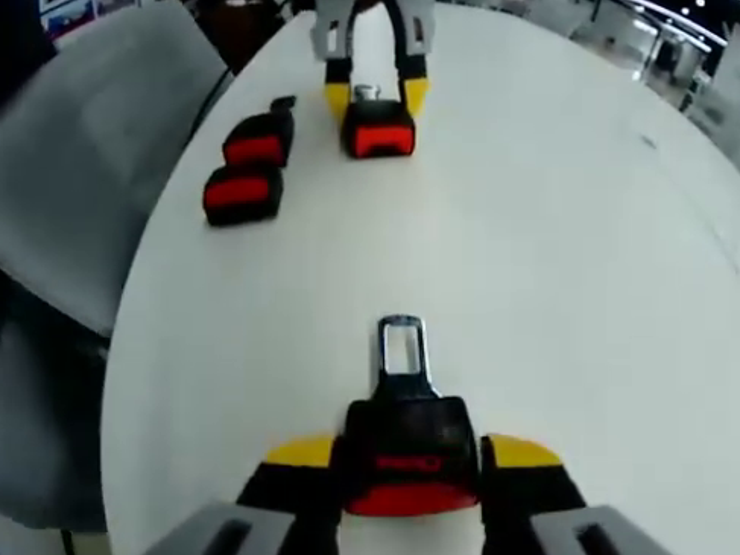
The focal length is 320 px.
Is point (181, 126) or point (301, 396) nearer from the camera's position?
point (301, 396)

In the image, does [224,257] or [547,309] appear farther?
[224,257]

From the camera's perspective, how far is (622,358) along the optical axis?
0.463ft

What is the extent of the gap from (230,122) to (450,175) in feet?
0.801

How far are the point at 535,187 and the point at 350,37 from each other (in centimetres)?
19.6

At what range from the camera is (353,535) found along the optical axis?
4.01 inches

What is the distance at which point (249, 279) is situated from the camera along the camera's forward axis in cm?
17.8

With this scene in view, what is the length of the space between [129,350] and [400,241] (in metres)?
0.181

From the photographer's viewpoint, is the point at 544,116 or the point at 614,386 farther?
the point at 544,116

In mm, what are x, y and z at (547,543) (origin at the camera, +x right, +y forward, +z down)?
(34, 40, 53)

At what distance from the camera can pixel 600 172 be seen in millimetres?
251

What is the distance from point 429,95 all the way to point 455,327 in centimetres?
29.4

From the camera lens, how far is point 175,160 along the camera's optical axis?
296mm

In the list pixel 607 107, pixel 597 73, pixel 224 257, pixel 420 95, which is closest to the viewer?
pixel 224 257

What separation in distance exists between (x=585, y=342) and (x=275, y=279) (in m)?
0.180

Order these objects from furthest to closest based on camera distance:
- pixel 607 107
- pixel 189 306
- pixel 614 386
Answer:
pixel 607 107 > pixel 189 306 > pixel 614 386

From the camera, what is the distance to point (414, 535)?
0.101m

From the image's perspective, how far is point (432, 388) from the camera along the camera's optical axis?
12.9cm

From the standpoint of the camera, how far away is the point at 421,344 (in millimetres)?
145

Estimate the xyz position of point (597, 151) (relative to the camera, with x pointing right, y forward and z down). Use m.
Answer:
(0.255, 0.278, -0.150)

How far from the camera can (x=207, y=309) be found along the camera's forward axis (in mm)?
166

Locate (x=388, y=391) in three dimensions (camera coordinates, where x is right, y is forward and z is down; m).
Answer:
(0.007, 0.128, 0.047)

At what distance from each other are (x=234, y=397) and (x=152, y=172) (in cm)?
25.8
